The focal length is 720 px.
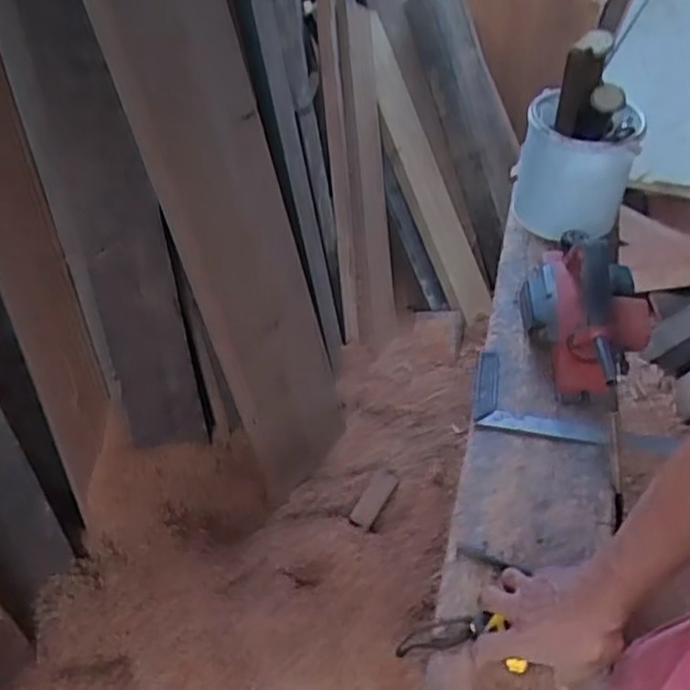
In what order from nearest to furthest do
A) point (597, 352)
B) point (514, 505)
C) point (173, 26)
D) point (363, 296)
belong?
1. point (173, 26)
2. point (514, 505)
3. point (597, 352)
4. point (363, 296)

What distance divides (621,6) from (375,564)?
6.636 ft

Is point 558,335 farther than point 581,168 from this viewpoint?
No

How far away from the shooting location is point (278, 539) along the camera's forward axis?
1.118m

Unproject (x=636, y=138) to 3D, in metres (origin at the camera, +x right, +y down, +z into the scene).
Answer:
(0.463, -0.328, 1.148)

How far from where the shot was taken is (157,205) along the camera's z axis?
0.893 m

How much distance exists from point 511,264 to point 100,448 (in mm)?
726

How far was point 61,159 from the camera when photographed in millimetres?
797

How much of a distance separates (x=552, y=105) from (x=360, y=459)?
0.702 metres

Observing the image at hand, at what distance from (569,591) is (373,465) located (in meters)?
0.662

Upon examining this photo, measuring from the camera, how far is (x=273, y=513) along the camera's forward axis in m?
1.182

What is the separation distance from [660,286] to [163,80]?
1.642 m

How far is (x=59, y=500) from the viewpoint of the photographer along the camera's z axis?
3.104 feet

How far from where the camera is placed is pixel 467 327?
5.858ft

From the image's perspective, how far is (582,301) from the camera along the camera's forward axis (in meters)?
0.984

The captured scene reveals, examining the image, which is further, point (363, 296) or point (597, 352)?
point (363, 296)

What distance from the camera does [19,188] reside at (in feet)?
2.659

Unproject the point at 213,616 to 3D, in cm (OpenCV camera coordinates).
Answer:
(-16.9, 34.8, 92.7)

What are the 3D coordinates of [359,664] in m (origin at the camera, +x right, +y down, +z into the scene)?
(0.019, 0.423, 0.956)

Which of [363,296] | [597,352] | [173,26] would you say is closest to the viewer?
[173,26]

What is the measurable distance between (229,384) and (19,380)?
334 millimetres

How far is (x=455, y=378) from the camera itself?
1.609 meters
